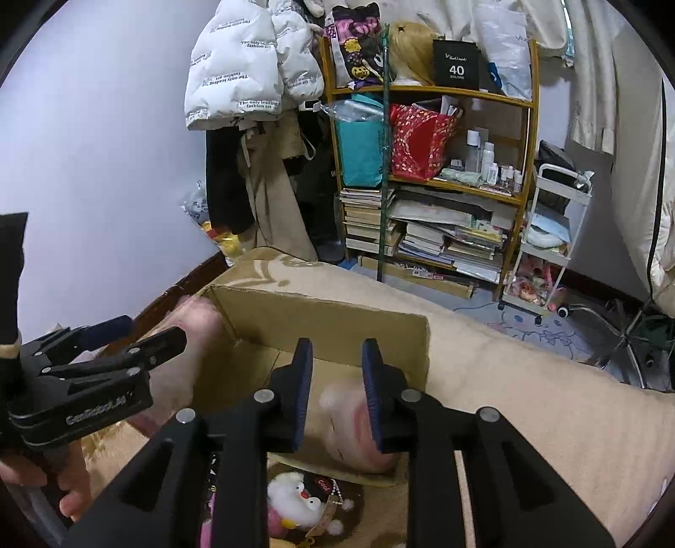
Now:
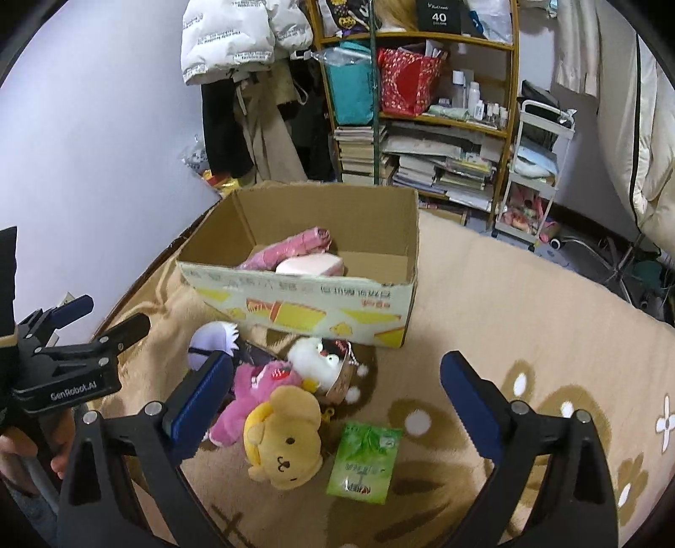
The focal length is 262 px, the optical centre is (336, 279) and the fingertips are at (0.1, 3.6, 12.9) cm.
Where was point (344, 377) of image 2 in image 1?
[327, 516]
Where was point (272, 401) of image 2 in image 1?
out of view
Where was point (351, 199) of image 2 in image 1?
[350, 319]
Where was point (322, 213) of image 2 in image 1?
[316, 327]
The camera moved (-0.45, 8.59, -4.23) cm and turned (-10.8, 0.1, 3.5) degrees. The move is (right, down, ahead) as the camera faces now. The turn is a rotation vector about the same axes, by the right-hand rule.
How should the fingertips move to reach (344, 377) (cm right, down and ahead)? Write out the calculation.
Same point in image 1: (327, 516)
Lens distortion: too large to triangulate
Estimated depth ~ 24.5 cm
Right of the camera ~ 0.8 cm
Down from the camera ~ 9.6 cm
Offset = (right, down, depth) - fingertips = (0.8, 9.6, 24.5) - (0.1, 3.6, 12.9) = (0.7, 6.0, 11.6) cm
If I closed now, would that point be between the fingertips? no
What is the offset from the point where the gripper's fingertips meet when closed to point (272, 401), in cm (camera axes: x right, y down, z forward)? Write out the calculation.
Same point in image 1: out of view, so can't triangulate
Estimated depth ~ 18.1 cm
Right of the camera ~ -5.0 cm
Down from the camera ~ 9.4 cm
Offset = (right, down, depth) - fingertips = (-5.0, 9.4, 18.1) - (0.1, 3.6, 12.9) = (-5.1, 5.8, 5.2) cm
If I closed now, would that point be between the fingertips? no
